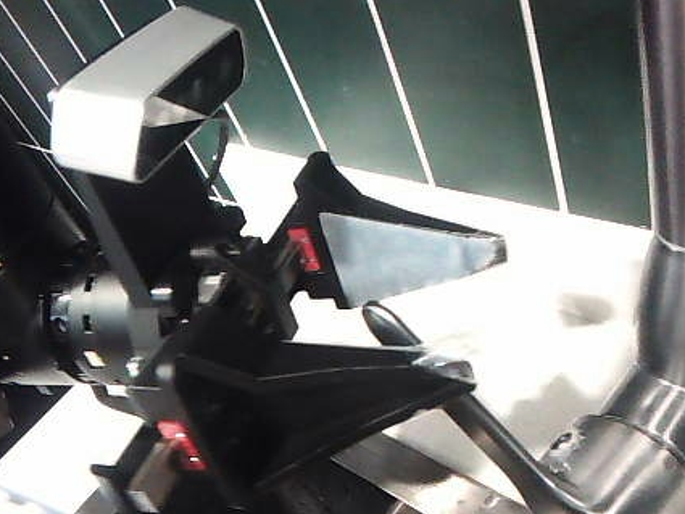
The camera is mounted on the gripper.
- depth of the surface at (397, 393)
Give it in cm. Reply in plain English.
- The range from the camera to the surface at (397, 393) is 20.9cm.
- Do you think the surface at (614, 408) or the surface at (57, 339) is closer to the camera? Reply in plain English.
- Checking the surface at (614, 408) against the surface at (57, 339), the one with less depth is the surface at (614, 408).
- What is the Euclidean distance between the surface at (614, 408) and the grey lever at (508, 445), in cm? Reply in plain English.
- The estimated distance from the grey lever at (508, 445) to the surface at (614, 408) is 4.0cm.
- If I drew a straight line from the surface at (661, 216) to the surface at (57, 339), how long would it be, in cm? Reply in plain English.
- The distance from the surface at (661, 216) to the surface at (57, 339) is 20.4cm.
- Does the surface at (255, 445) or the surface at (661, 216) sit farther from the camera? Reply in plain English.
- From the camera's viewpoint, the farther of the surface at (255, 445) and the surface at (661, 216) is the surface at (255, 445).
- Camera distance of the grey lever at (508, 445), in cm? Reply in plain English.
- From the lens, the grey lever at (508, 445) is about 21.4cm away.
- How far does the surface at (386, 398) sit from the surface at (523, 395), in cm? Reply in plain English.
- The vector from the surface at (523, 395) to the surface at (386, 398) has a length of 16.0cm.
